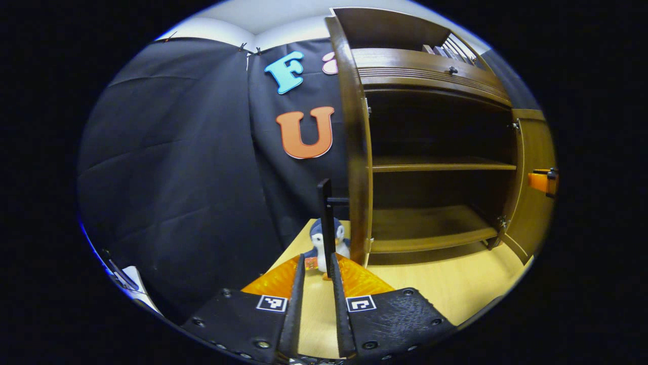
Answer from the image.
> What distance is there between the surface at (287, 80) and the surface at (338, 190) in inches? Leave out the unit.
28.7
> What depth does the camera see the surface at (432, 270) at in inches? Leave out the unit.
14.6
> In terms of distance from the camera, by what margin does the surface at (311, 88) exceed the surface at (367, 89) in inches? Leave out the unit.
15.9
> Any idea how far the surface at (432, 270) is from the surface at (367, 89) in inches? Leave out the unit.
24.3
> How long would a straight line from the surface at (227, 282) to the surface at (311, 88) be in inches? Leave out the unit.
46.5
